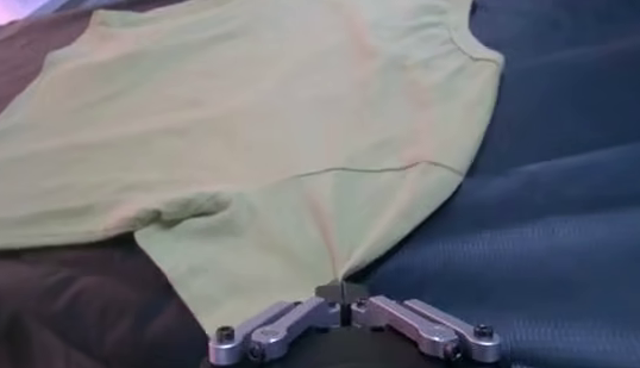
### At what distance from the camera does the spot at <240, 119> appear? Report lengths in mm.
370

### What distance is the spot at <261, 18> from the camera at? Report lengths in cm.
51.4

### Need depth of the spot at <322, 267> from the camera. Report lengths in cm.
24.6

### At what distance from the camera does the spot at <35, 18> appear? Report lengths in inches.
30.0

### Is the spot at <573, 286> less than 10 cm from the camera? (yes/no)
no

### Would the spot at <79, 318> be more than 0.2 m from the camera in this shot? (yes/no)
yes

